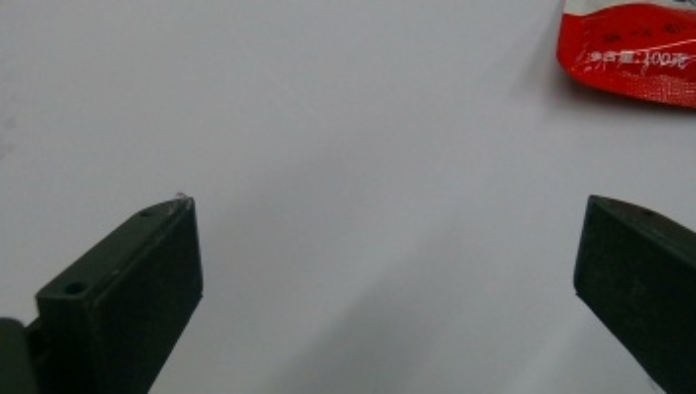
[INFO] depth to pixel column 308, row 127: 20.6 centimetres
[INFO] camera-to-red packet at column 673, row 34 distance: 18.4 centimetres
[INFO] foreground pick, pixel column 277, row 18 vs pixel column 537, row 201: pixel column 537, row 201
